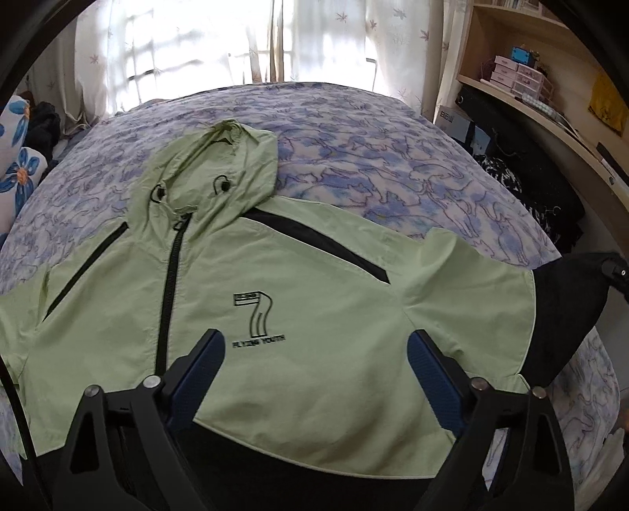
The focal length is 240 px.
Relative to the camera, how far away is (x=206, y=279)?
0.248 metres

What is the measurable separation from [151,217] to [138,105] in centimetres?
113.7

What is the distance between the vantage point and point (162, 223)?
289 mm

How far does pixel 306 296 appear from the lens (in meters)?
0.245

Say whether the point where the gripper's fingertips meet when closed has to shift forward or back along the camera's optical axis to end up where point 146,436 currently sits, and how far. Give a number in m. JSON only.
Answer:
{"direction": "back", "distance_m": 0.090}

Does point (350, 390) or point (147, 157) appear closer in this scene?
point (350, 390)

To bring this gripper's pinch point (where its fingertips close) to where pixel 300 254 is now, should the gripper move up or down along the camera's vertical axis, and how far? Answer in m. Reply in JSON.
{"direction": "up", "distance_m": 0.049}

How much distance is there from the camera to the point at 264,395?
177 mm

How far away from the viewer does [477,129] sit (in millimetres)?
764

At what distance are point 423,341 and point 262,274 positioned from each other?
0.194m

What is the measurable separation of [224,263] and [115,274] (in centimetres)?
15.5

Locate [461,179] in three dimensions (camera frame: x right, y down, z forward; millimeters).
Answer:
(318, -188, 423)

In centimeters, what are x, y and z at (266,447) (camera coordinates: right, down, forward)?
(-3.6, 13.9, 14.6)

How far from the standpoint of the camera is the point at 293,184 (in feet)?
1.205

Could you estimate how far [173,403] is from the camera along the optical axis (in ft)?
0.193

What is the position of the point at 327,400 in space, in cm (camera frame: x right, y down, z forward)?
(1.1, 10.7, 17.3)

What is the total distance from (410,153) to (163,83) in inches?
47.40

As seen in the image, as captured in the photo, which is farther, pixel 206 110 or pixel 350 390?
pixel 206 110

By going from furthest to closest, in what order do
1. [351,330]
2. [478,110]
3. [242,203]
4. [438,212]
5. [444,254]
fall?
[478,110] → [438,212] → [242,203] → [444,254] → [351,330]

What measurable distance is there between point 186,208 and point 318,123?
15.76 inches

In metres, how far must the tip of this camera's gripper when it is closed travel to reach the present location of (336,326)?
0.097

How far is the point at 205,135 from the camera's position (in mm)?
403

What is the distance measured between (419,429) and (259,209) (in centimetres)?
31.3

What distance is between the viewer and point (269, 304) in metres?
0.237

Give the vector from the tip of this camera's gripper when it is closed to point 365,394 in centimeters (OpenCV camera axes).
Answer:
(4.3, 6.8, 4.4)

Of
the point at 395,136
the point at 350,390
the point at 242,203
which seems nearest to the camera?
the point at 350,390

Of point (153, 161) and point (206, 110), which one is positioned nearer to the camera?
point (153, 161)
